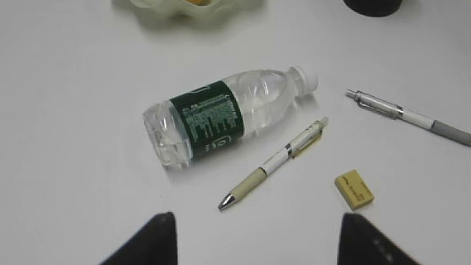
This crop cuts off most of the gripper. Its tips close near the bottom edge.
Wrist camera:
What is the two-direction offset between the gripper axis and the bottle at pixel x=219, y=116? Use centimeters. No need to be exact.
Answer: Move the gripper 3 centimeters left and 4 centimeters down.
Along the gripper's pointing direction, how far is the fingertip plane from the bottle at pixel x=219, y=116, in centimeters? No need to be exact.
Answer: 25 centimeters from the fingertips.
